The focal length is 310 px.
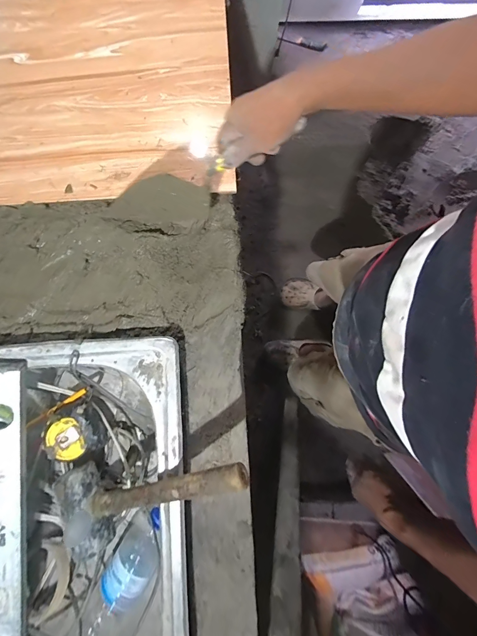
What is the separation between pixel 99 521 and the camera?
21.22 inches

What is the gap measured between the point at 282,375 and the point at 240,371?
93.6cm

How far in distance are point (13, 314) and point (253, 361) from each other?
3.448 ft

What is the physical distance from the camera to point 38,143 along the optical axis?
47.7cm

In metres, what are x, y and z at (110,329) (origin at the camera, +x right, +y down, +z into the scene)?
(-0.198, 0.007, 0.490)

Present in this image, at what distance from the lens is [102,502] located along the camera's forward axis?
512mm

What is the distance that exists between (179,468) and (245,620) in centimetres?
22.7

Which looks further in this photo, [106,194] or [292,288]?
[292,288]

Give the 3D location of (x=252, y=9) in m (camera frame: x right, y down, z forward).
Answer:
(0.039, -0.868, 0.712)

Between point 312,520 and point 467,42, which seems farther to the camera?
point 312,520

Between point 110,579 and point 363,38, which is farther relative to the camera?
point 363,38

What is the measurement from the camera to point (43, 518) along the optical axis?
574 millimetres

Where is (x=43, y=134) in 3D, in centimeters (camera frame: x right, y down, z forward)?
(-33.8, -32.2, 47.6)

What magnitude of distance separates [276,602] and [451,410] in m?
0.558

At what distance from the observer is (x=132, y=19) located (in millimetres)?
482

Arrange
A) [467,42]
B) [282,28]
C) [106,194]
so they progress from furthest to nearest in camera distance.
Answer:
[282,28], [106,194], [467,42]

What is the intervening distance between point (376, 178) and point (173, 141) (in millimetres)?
1219

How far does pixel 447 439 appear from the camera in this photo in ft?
0.878

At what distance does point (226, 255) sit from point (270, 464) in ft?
3.643

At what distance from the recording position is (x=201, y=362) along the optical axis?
51.1 cm

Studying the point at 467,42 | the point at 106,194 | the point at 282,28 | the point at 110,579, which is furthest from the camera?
the point at 282,28

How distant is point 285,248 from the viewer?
4.816ft

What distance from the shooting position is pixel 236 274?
0.508 metres
